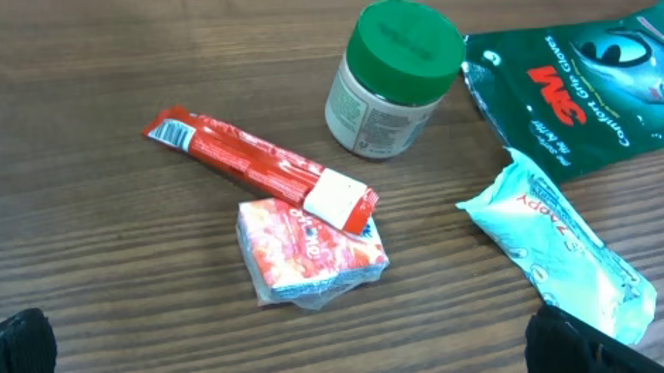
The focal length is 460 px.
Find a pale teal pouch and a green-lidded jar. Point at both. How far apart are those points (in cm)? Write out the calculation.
Pale teal pouch: at (581, 276), depth ≈ 27.0 cm
Green-lidded jar: at (399, 69), depth ≈ 24.7 cm
Gap across the image ≈ 16.4 cm
Depth gap = 27.0 - 24.7 = 2.3 cm
Straight-line distance = √(gap across the image² + depth gap²) = √(16.4² + 2.3²) = 16.6 cm
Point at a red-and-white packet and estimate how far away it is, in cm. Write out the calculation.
Position in the image: (311, 185)
Edges: (252, 182), (271, 144)
Size in the image = √((271 - 252)² + (182 - 144)²) = 42 px
Physical size ≈ 2.5 cm
Depth = focal length × physical size / size in the image = 460 × 2.5 / 42 = 27.4 cm
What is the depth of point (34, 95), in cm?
29.6
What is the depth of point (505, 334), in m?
0.27
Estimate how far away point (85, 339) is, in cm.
22.5
